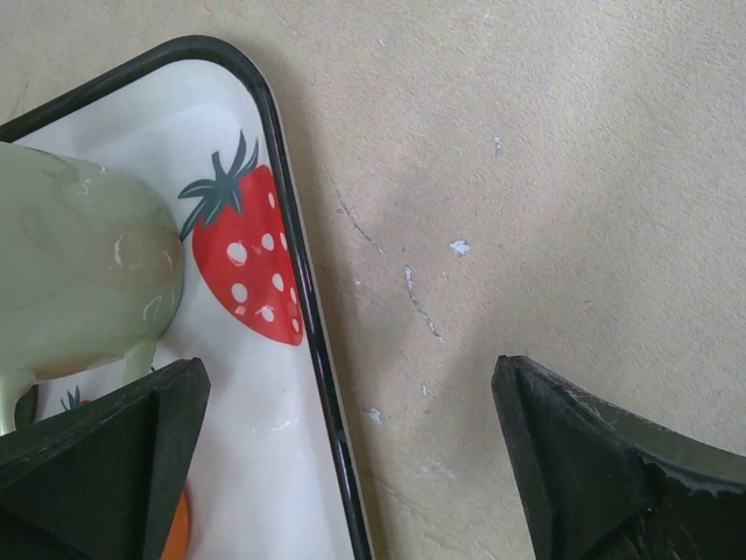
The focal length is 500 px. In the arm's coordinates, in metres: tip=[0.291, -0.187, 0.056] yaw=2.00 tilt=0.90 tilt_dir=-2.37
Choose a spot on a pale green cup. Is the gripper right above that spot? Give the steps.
Pale green cup: at (29, 247)
Going straight down, the gripper lands at: (399, 352)
Gap right in the picture ≈ -0.088 m
Gap up in the picture ≈ 0.035 m
Picture right, in the arm's axes = (cos(yaw), sin(yaw)) = (cos(2.00), sin(2.00)) = (-0.416, 0.909)
Picture up, in the arm's axes = (-sin(yaw), cos(yaw)) = (-0.909, -0.416)
Move = gap right × picture right + gap up × picture up = -0.088 × (-0.416, 0.909) + 0.035 × (-0.909, -0.416) = (0.005, -0.095) m
Target = tip + move = (0.291, -0.187) + (0.005, -0.095) = (0.296, -0.282) m
Distance to move = √(0.005² + (-0.095)²) = 0.095 m
Lined up (within 0.02 m)? 0.095 ≥ 0.02, so no
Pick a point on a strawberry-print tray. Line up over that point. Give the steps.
Strawberry-print tray: at (169, 119)
Going straight down, the gripper lands at: (399, 352)
Gap right in the picture ≈ -0.101 m
Gap up in the picture ≈ 0.095 m
Picture right, in the arm's axes = (cos(yaw), sin(yaw)) = (cos(2.00), sin(2.00)) = (-0.416, 0.909)
Picture up, in the arm's axes = (-sin(yaw), cos(yaw)) = (-0.909, -0.416)
Move = gap right × picture right + gap up × picture up = -0.101 × (-0.416, 0.909) + 0.095 × (-0.909, -0.416) = (-0.044, -0.131) m
Target = tip + move = (0.291, -0.187) + (-0.044, -0.131) = (0.247, -0.318) m
Distance to move = √((-0.044)² + (-0.131)²) = 0.138 m
Lined up before moving (within 0.02 m)? 0.138 ≥ 0.02, so no
